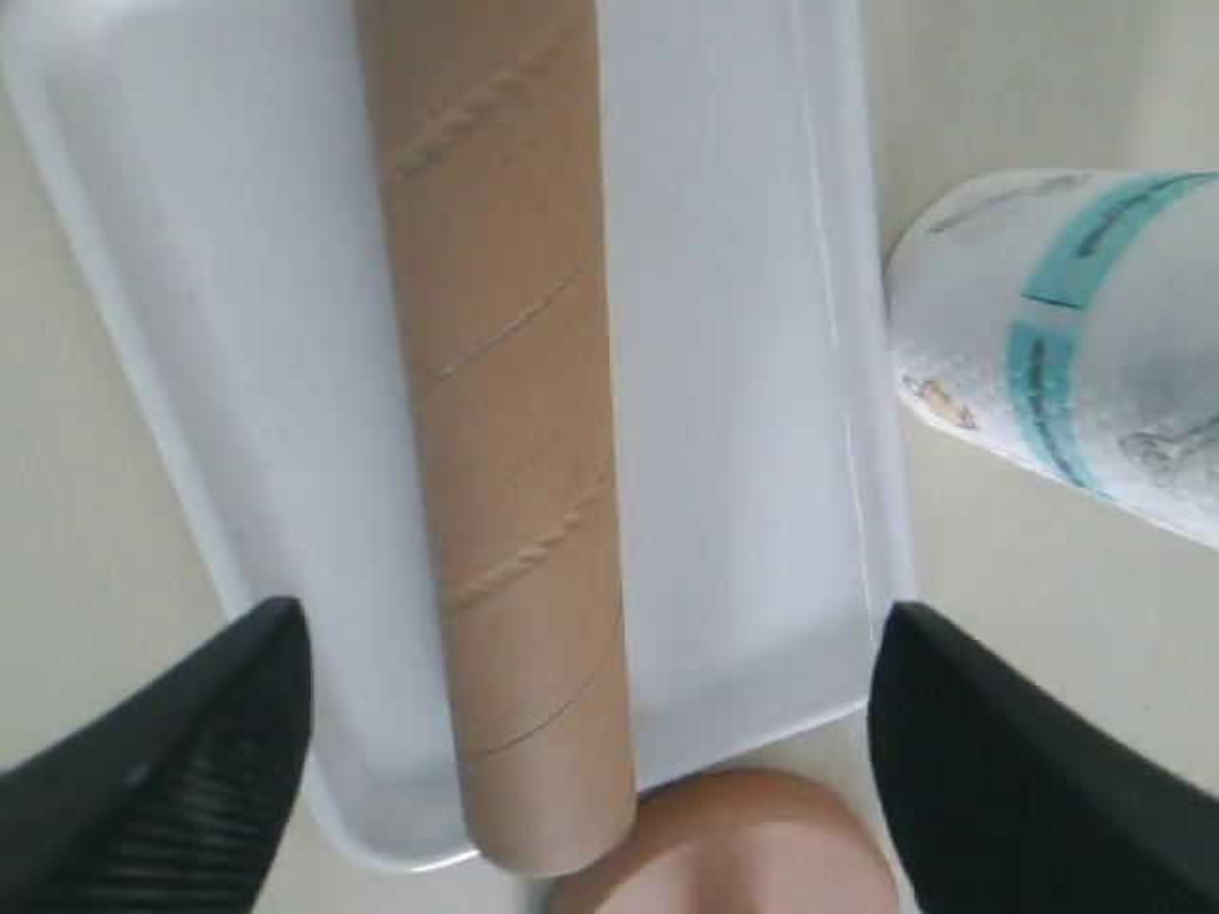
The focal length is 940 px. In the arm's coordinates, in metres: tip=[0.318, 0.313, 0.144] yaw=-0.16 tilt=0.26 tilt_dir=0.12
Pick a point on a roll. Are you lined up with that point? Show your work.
Roll: pixel (484, 109)
Going straight down, the gripper lands at: (491, 442)
Error right in the image: about -0.001 m
Error up in the image: about 0.070 m
Image right, in the arm's axes = (cos(yaw), sin(yaw)) = (cos(-0.16), sin(-0.16)) = (0.987, -0.159)
Image up, in the arm's axes = (-sin(yaw), cos(yaw)) = (0.159, 0.987)
Move = error right * image right + error up * image up = -0.001 * (0.987, -0.159) + 0.070 * (0.159, 0.987) = (0.010, 0.069) m
New position = tip + move = (0.318, 0.313) + (0.010, 0.069) = (0.328, 0.382) m
Length of the move = sqrt(0.010^2 + 0.069^2) = 0.070 m
Lined up (within 0.02 m)? 0.070 >= 0.02, so no
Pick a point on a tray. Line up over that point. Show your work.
Tray: pixel (197, 128)
Going straight down, the gripper lands at: (491, 442)
Error right in the image: about -0.061 m
Error up in the image: about 0.065 m
Image right, in the arm's axes = (cos(yaw), sin(yaw)) = (cos(-0.16), sin(-0.16)) = (0.987, -0.159)
Image up, in the arm's axes = (-sin(yaw), cos(yaw)) = (0.159, 0.987)
Move = error right * image right + error up * image up = -0.061 * (0.987, -0.159) + 0.065 * (0.159, 0.987) = (-0.050, 0.074) m
New position = tip + move = (0.318, 0.313) + (-0.050, 0.074) = (0.268, 0.387) m
Length of the move = sqrt((-0.050)^2 + 0.074^2) = 0.089 m
Lined up already (within 0.02 m)? 0.089 >= 0.02, so no
